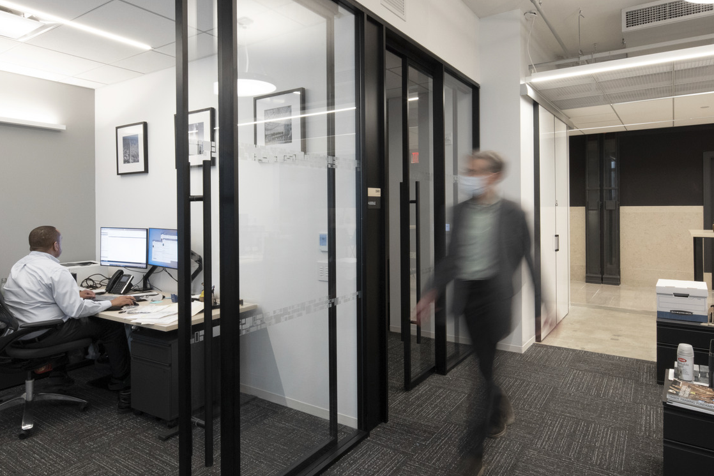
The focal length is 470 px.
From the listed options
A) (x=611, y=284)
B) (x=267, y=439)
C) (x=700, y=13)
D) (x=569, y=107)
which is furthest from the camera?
(x=611, y=284)

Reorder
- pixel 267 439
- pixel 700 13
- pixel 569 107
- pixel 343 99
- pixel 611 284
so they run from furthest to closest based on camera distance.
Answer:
pixel 611 284 → pixel 569 107 → pixel 700 13 → pixel 343 99 → pixel 267 439

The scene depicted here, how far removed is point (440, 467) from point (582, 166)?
23.6 ft

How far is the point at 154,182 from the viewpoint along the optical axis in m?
4.05

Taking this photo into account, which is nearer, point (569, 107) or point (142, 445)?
point (142, 445)

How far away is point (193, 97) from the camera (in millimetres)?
1682

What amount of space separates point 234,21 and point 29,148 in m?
3.20

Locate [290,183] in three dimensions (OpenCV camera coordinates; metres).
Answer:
(-0.30, -0.25, 2.13)

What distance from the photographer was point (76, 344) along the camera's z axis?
2.95 meters

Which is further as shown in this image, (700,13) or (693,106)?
(693,106)

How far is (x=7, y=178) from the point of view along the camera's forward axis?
382 cm

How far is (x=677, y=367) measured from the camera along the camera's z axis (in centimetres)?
230

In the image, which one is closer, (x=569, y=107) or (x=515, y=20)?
(x=515, y=20)

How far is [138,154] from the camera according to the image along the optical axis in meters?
4.09

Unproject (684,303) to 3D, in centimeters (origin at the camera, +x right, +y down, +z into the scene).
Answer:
(224, 45, 330)

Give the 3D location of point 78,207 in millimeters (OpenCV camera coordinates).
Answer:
(-2589, -281, 4299)

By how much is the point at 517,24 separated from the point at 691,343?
9.25 feet

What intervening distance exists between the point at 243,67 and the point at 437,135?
6.93ft

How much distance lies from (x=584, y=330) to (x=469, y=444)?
333cm

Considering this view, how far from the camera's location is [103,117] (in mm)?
4360

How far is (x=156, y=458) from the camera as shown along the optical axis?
7.89 ft

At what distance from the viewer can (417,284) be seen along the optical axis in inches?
141

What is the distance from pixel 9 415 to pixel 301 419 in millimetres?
2117
